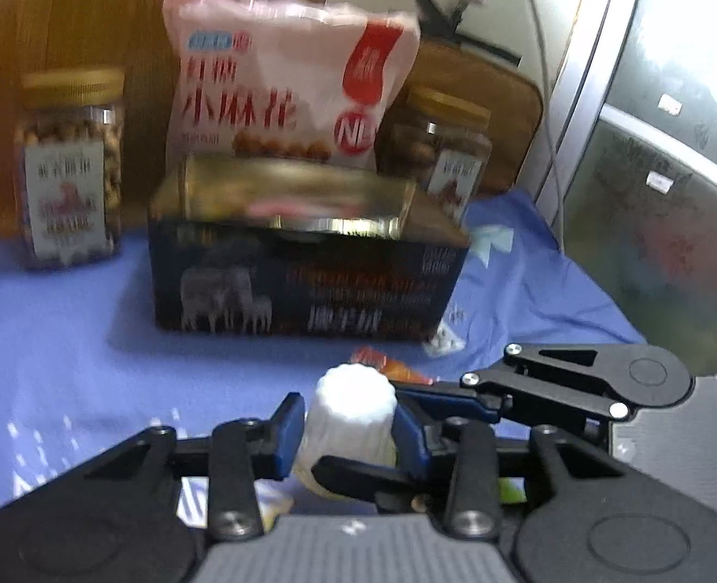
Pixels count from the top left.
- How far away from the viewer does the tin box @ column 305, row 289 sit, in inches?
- 9.8 in
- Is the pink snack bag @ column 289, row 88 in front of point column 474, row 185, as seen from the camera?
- Yep
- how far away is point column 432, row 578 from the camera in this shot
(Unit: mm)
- 43 mm
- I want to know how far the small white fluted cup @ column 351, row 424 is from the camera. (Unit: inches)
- 5.2 in
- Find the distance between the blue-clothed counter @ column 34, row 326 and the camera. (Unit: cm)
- 20.5 cm
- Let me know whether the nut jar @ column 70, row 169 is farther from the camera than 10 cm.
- Yep
